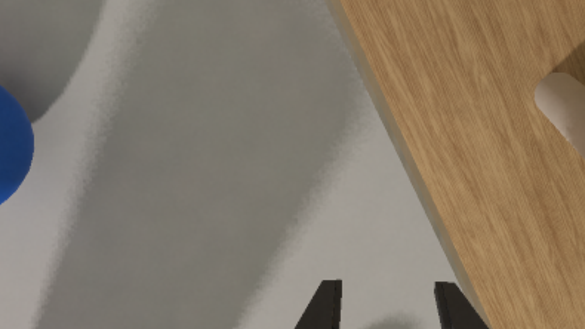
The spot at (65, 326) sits 10.8 inches from the camera.
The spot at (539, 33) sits 38.5 inches from the camera.
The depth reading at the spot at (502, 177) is 43.8 inches.
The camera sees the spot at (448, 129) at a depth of 42.8 inches.
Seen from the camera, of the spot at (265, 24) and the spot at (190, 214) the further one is the spot at (190, 214).
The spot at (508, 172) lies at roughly 43.5 inches from the camera.
